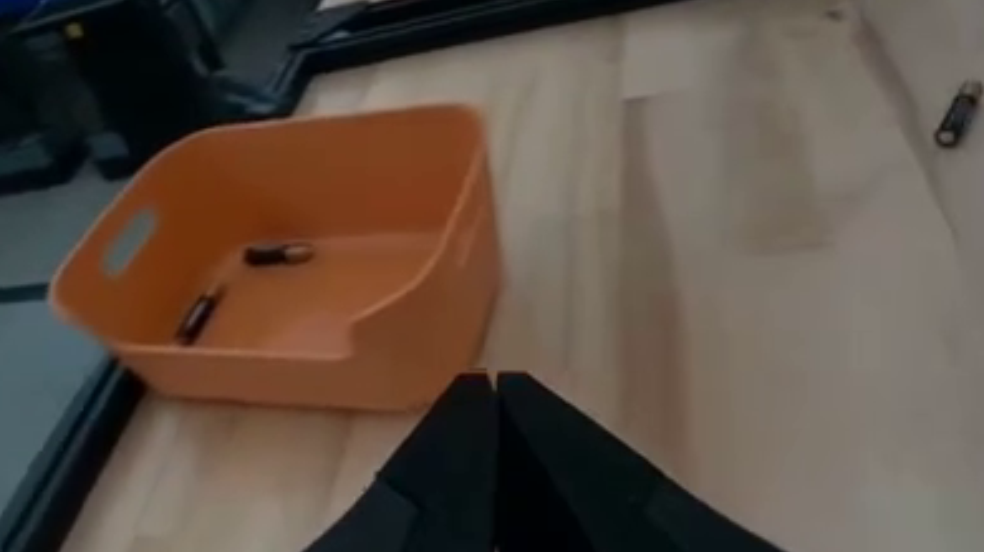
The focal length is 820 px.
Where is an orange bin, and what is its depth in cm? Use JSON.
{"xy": [369, 331], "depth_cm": 31.2}
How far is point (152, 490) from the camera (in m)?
0.38
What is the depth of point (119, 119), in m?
2.54
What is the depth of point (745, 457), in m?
0.30
